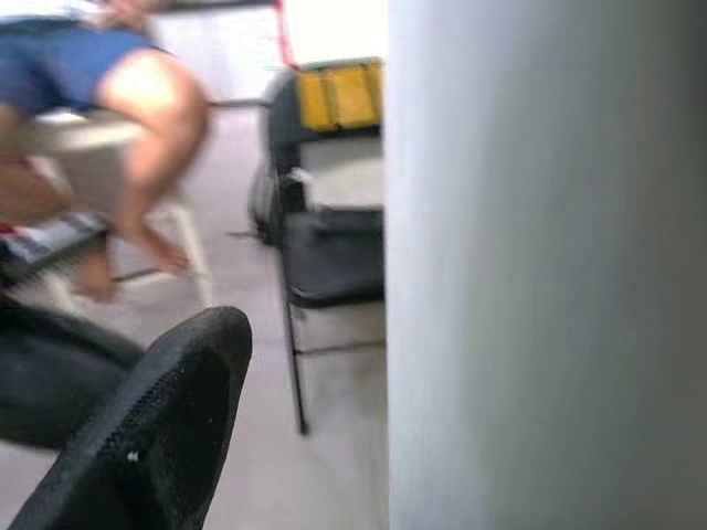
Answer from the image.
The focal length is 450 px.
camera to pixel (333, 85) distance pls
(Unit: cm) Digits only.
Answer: 84.3
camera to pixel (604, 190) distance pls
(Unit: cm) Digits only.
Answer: 9.1
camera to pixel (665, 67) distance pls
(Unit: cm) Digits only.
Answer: 8.6
